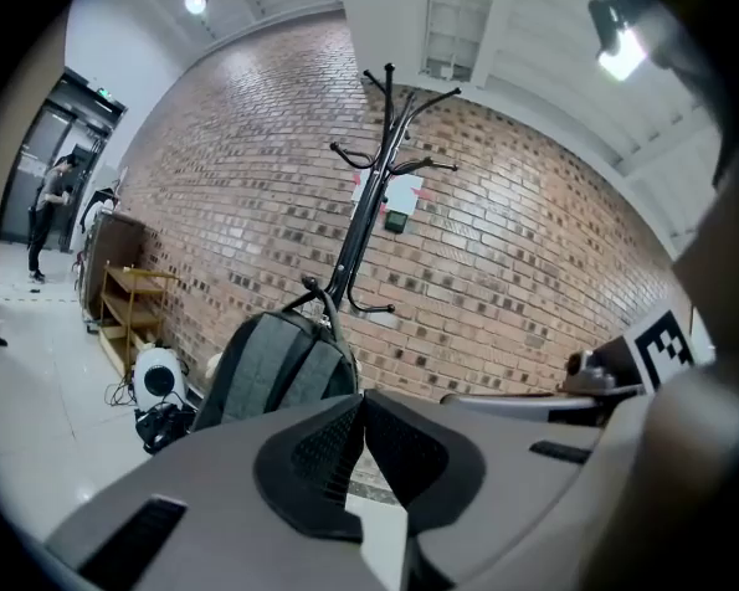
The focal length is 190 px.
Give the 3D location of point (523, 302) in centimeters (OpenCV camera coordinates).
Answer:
(69.7, 2.5, 71.7)

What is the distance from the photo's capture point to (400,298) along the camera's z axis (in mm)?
770

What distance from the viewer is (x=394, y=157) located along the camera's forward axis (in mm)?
404

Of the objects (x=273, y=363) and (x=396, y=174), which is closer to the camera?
(x=273, y=363)

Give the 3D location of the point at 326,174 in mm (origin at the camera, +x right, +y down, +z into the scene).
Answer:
(-212, -610, 836)

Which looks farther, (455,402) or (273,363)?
(273,363)

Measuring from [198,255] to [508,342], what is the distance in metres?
1.743

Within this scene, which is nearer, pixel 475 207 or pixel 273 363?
pixel 273 363

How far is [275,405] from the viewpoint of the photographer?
24.8 centimetres

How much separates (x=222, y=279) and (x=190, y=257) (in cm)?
37.0

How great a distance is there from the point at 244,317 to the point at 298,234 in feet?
1.654

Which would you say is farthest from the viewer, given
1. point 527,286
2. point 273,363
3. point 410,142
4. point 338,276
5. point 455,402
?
point 410,142

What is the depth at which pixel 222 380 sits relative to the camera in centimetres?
24.8

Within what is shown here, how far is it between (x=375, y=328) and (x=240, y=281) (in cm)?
73.1

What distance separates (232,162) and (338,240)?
99.1cm

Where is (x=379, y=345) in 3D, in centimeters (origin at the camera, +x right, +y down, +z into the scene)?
(4.3, 21.1, 76.7)

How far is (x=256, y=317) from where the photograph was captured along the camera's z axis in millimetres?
300

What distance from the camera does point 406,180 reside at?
2.588 feet

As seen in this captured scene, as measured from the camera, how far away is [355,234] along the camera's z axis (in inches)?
15.77

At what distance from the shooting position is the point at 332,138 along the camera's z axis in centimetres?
84.7

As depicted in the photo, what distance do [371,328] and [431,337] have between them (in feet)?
0.827

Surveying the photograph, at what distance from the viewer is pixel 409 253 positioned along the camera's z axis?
0.776 metres

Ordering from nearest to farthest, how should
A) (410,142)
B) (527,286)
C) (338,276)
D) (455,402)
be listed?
(455,402) < (338,276) < (527,286) < (410,142)
